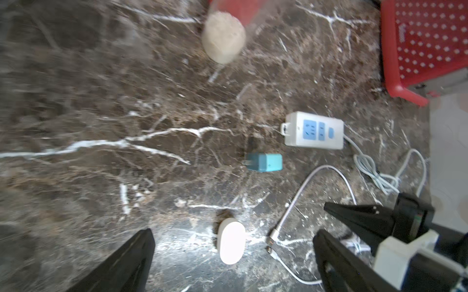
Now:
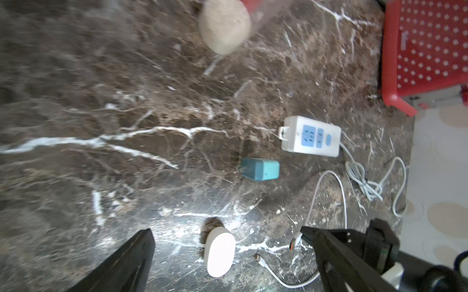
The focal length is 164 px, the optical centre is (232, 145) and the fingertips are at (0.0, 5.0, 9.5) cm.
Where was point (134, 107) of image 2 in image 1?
[152, 113]
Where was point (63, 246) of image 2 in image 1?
[97, 231]
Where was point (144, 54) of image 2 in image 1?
[158, 69]
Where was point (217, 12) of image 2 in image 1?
[216, 29]
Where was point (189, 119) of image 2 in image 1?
[197, 120]
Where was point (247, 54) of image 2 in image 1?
[245, 61]
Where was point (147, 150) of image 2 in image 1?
[163, 148]
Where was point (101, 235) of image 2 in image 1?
[127, 222]
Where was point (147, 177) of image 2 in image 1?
[164, 172]
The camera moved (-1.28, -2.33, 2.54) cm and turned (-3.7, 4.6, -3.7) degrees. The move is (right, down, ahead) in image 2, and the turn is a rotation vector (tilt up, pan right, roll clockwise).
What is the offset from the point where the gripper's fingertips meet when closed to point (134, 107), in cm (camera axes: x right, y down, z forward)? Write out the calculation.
In image 1: (152, 113)
Lens distortion: small
With the camera's turn undone = (152, 113) rotated by (3.7, -4.6, 3.7) degrees = (136, 94)
Disparity in y = 94 − 107 = -13 px
Pixels from centre = 94 − 145 = -51 px
Depth = (focal length × move down − pixels from centre × move ahead) / disparity = (164 × (-2.33) − (-51) × 2.54) / (-13) = (-382.12 − (-129.54)) / (-13) = -252.58 / (-13) = 19.4 cm
Right of the camera ≈ -11.6 cm
Down from the camera ≈ -4.3 cm
Offset = (right, down, depth) − fingertips = (-11.6, -4.3, 19.4) − (0.0, 5.0, 9.5) = (-11.6, -9.3, 9.9) cm
Between the fingers? no
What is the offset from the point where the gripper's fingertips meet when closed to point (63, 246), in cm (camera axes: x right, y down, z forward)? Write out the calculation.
In image 1: (97, 231)
Lens distortion: small
With the camera's turn undone = (97, 231) rotated by (3.7, -4.6, 3.7) degrees = (73, 214)
Disparity in y = 214 − 246 = -32 px
Pixels from centre = 214 − 145 = 69 px
Depth = (focal length × move down − pixels from centre × move ahead) / disparity = (164 × (-2.33) − 69 × 2.54) / (-32) = (-382.12 − 175.26) / (-32) = -557.38 / (-32) = 17.4 cm
Right of the camera ≈ -18.0 cm
Down from the camera ≈ 10.1 cm
Offset = (right, down, depth) − fingertips = (-18.0, 10.1, 17.4) − (0.0, 5.0, 9.5) = (-18.0, 5.1, 7.9) cm
Between the fingers? no
